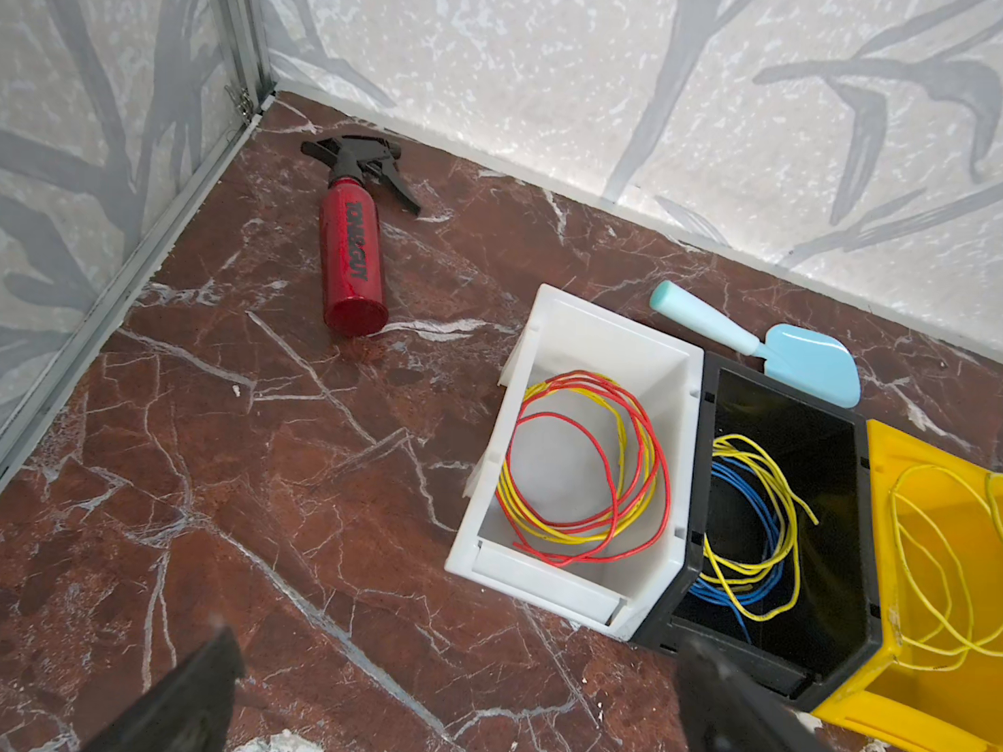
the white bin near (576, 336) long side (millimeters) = 185
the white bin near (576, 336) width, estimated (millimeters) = 121
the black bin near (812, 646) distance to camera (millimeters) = 286
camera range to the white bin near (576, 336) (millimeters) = 322
